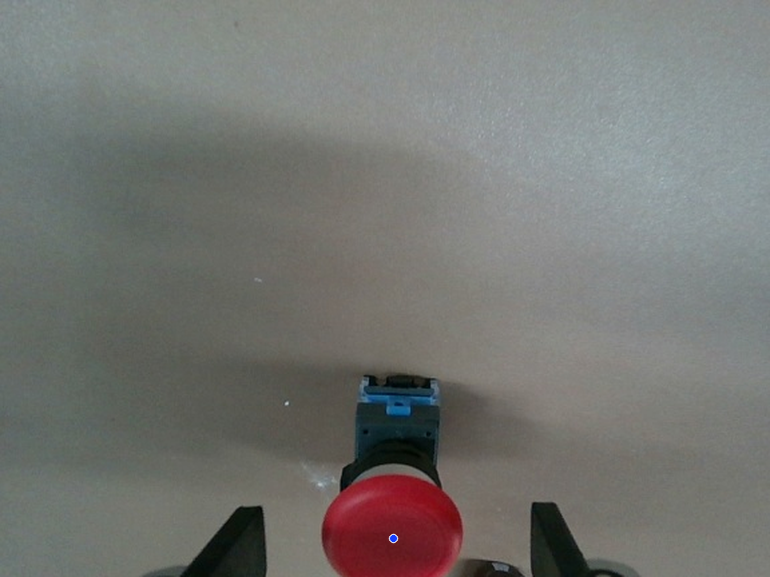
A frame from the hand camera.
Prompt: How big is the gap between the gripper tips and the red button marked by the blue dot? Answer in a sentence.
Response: From the fingertips, the distance to the red button marked by the blue dot comes to 2.6 cm.

